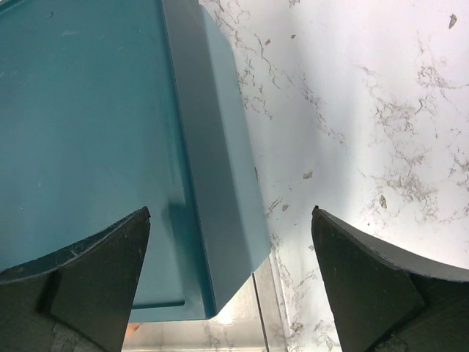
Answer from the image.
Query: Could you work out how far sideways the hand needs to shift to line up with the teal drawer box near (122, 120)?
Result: Left 6 centimetres
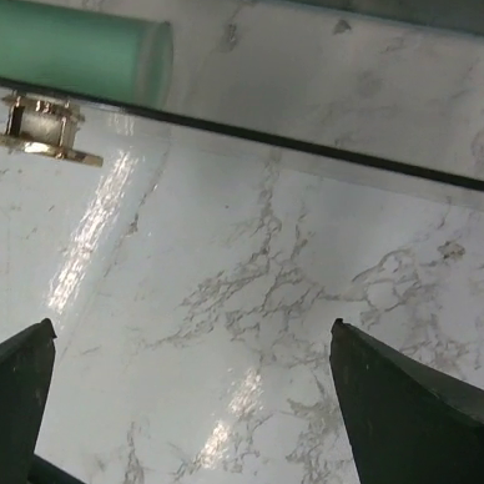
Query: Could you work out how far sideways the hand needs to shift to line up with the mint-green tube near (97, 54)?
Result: Left 3 centimetres
